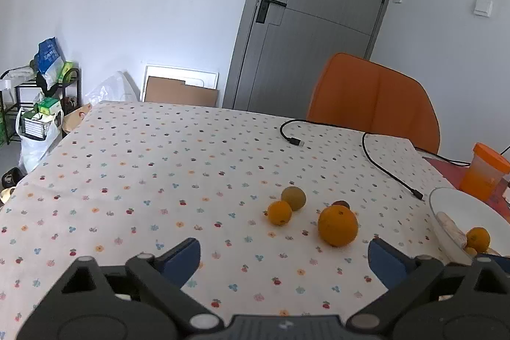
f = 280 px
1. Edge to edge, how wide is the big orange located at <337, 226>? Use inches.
1.7 inches
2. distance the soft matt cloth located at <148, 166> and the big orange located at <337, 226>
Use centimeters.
22.1 centimeters
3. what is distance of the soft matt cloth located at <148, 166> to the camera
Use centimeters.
29.3 centimeters
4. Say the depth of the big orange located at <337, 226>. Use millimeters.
254 millimeters
